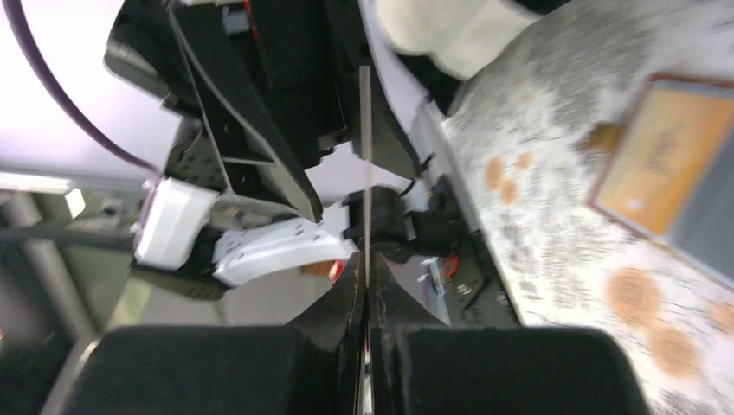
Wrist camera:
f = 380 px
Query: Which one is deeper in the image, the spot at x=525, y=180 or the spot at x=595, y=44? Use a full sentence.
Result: From the camera's viewpoint, the farther of the spot at x=595, y=44 and the spot at x=525, y=180 is the spot at x=525, y=180.
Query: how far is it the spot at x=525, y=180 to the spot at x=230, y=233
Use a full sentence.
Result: The 3D distance between the spot at x=525, y=180 and the spot at x=230, y=233 comes to 372 millimetres.
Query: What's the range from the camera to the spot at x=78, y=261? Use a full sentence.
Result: The camera is separated from the spot at x=78, y=261 by 3670 millimetres.
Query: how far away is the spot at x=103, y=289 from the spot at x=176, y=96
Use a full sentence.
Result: The 3D distance between the spot at x=176, y=96 and the spot at x=103, y=289 comes to 4488 millimetres.
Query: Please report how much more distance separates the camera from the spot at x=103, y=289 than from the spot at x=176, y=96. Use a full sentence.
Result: From the viewpoint, the spot at x=103, y=289 is farther than the spot at x=176, y=96 by approximately 3543 millimetres.
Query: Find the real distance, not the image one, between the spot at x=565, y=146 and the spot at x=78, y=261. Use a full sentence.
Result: The distance from the spot at x=565, y=146 to the spot at x=78, y=261 is 4569 millimetres.
